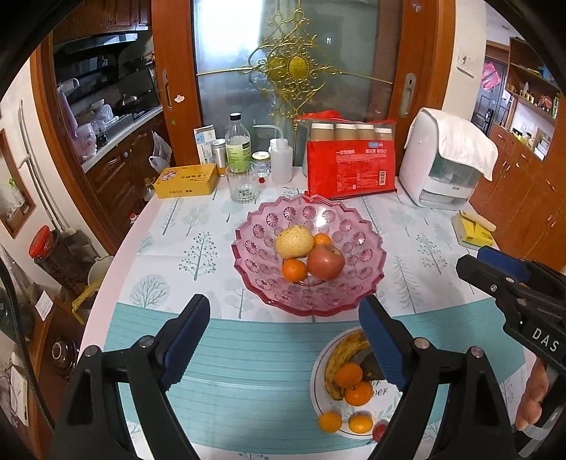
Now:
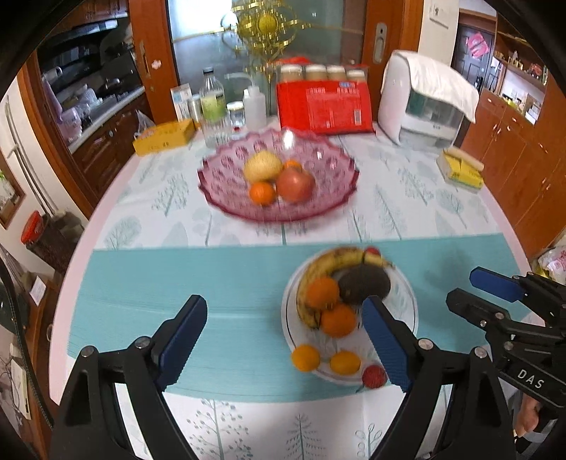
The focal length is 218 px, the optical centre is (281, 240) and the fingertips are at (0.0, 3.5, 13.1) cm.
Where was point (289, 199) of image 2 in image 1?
[319, 277]
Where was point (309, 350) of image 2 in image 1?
[333, 415]
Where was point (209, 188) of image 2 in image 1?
[243, 265]
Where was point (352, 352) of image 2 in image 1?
[366, 415]
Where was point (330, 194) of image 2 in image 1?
[357, 273]
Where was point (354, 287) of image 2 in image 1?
[375, 368]
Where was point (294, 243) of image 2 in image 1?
[322, 321]
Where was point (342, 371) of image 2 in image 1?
[358, 430]
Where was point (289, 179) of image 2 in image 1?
[321, 260]
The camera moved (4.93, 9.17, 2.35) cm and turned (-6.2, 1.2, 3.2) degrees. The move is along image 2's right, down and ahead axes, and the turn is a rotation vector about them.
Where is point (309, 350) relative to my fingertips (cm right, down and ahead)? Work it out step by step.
Match in image 1: (333, 415)
Lens distortion: too large to triangulate
Depth: about 22.3 cm
Right of the camera: about 3.2 cm
Down from the camera: about 12.5 cm
From the fingertips = (right, down, depth) - fingertips = (3.2, 12.5, 22.3) - (0.0, 3.5, 13.1) = (3.2, 9.0, 9.2) cm
Would closing now pinch that exact spot? no
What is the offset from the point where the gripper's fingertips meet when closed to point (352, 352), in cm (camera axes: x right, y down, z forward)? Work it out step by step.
Match in image 1: (366, 415)
Lens distortion: too large to triangulate
Depth: about 22.5 cm
Right of the camera: about 8.4 cm
Down from the camera: about 13.4 cm
From the fingertips = (right, down, depth) - fingertips = (8.4, 13.4, 22.5) - (0.0, 3.5, 13.1) = (8.4, 9.9, 9.4) cm
Would closing now pinch that exact spot? no
